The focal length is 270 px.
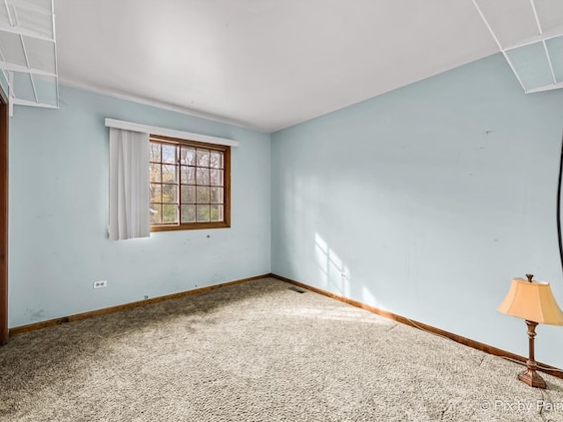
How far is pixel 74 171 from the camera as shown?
110 inches

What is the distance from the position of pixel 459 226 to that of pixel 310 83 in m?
1.99

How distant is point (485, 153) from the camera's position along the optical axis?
2289 millimetres

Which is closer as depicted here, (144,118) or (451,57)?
(451,57)

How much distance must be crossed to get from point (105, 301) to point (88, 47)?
2.54 metres

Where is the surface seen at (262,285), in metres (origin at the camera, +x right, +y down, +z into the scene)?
(-0.30, 1.14, 4.08)

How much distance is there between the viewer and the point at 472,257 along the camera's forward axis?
7.76 ft

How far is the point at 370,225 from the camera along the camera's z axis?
3146 millimetres

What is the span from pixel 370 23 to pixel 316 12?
0.41 m

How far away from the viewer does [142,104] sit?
129 inches

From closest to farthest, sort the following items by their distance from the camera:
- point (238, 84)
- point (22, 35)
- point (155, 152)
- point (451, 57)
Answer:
point (22, 35) < point (451, 57) < point (238, 84) < point (155, 152)

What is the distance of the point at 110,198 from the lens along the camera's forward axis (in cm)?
300

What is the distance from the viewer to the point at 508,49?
5.51 feet

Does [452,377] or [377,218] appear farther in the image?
[377,218]

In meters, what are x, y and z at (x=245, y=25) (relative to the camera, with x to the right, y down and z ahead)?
(-0.26, -1.32, 1.89)

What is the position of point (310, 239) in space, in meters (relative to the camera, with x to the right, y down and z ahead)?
(0.43, 0.42, 3.93)

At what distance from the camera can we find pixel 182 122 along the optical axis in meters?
3.60

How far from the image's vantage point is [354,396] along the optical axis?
5.64 ft

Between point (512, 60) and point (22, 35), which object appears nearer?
point (22, 35)

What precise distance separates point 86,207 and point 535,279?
4.18m

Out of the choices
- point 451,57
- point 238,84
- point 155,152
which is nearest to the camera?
point 451,57

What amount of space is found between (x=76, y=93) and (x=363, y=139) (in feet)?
10.6

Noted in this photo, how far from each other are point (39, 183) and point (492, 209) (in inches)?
164
